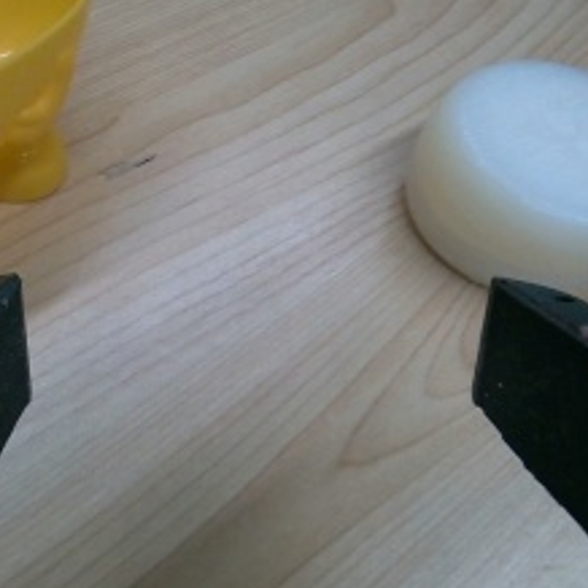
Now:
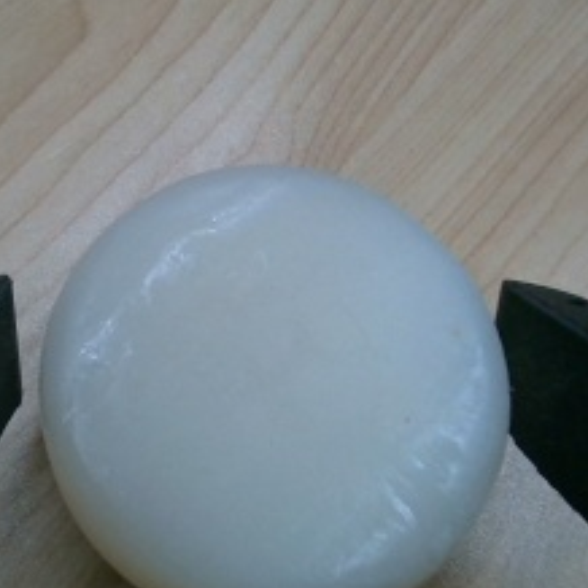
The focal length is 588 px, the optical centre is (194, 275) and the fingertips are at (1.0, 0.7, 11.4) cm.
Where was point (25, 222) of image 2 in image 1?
[361, 99]
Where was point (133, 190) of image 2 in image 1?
[427, 96]
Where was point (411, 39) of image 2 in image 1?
out of view
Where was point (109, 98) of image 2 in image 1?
[410, 48]
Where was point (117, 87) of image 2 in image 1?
[415, 43]
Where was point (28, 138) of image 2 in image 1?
[361, 58]
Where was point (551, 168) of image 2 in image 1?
out of view
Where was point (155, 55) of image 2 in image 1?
[438, 31]
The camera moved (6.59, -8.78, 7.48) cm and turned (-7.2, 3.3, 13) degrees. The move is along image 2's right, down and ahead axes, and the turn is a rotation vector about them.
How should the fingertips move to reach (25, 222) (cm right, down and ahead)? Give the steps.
In image 1: (361, 99)
Lens distortion: small
Without the rotation = (361, 99) rotated by (7.2, -3.3, -13) degrees = (279, -13)
Disparity in x = 279 - 25 = 254 px
Pixels from centre = 279 - 194 = 85 px
Depth = (focal length * move right - pixels from centre * move ahead) / disparity = (588 * 6.59 - 85 * 7.48) / 254 = (3874.92 - 635.8) / 254 = 3239.12 / 254 = 12.8 cm
Right of the camera = (x - centre x) * depth / focal length = (25 - 194) * 12.8 / 588 = -3.7 cm
Down from the camera = (y - centre y) * depth / focal length = (222 - 275) * 12.8 / 588 = -1.2 cm
Offset = (right, down, depth) - fingertips = (-3.7, -1.2, 12.8) - (1.0, 0.7, 11.4) = (-4.7, -1.9, 1.4) cm
If I closed now, would that point be between the fingertips? no
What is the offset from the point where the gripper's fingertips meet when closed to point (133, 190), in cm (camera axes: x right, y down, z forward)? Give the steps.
In image 1: (427, 96)
Lens distortion: small
Without the rotation = (427, 96) rotated by (7.2, -3.3, -13) degrees = (344, -30)
Disparity in y = -30 - 190 = -220 px
Pixels from centre = -30 - 275 = -305 px
Depth = (focal length * move down - pixels from centre * move ahead) / disparity = (588 * (-8.78) - (-305) * 7.48) / (-220) = (-5162.64 - (-2281.4)) / (-220) = -2881.24 / (-220) = 13.1 cm
Right of the camera = (x - centre x) * depth / focal length = (133 - 194) * 13.1 / 588 = -1.4 cm
Down from the camera = (y - centre y) * depth / focal length = (190 - 275) * 13.1 / 588 = -1.9 cm
Offset = (right, down, depth) - fingertips = (-1.4, -1.9, 13.1) - (1.0, 0.7, 11.4) = (-2.4, -2.6, 1.7) cm
If I closed now, would that point be between the fingertips? no
